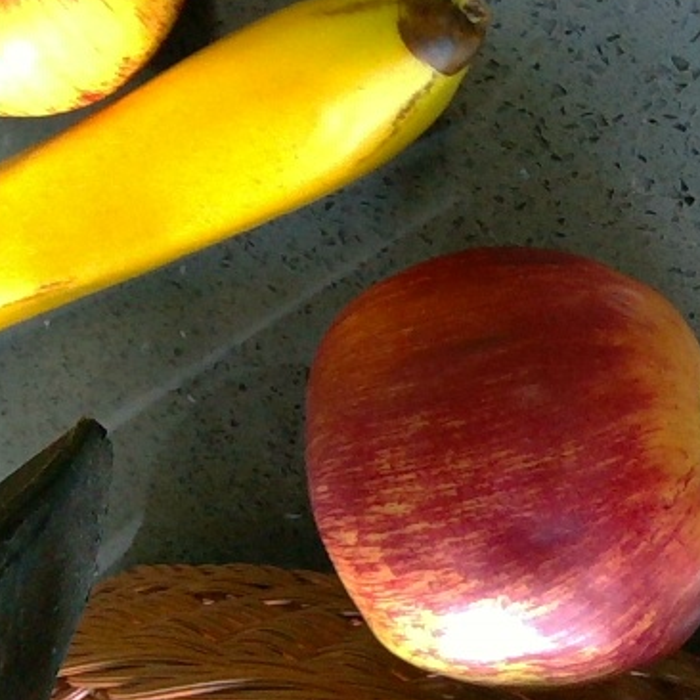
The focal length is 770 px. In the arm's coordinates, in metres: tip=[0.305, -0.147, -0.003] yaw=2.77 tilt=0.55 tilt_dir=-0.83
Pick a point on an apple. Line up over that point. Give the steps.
Apple: pixel (517, 461)
Going straight down, the gripper lands at: (426, 431)
Error right in the image ≈ 0.012 m
Error up in the image ≈ -0.002 m
Image right, in the arm's axes = (cos(yaw), sin(yaw)) = (cos(2.77), sin(2.77)) = (-0.932, 0.363)
Image up, in the arm's axes = (-sin(yaw), cos(yaw)) = (-0.363, -0.932)
Move = error right × image right + error up × image up = 0.012 × (-0.932, 0.363) + (-0.002) × (-0.363, -0.932) = (-0.010, 0.006) m
Target = tip + move = (0.305, -0.147) + (-0.010, 0.006) = (0.295, -0.141) m
Length of the move = √((-0.010)² + 0.006²) = 0.012 m
Lined up before the move (within 0.02 m)? 0.012 < 0.02, so yes
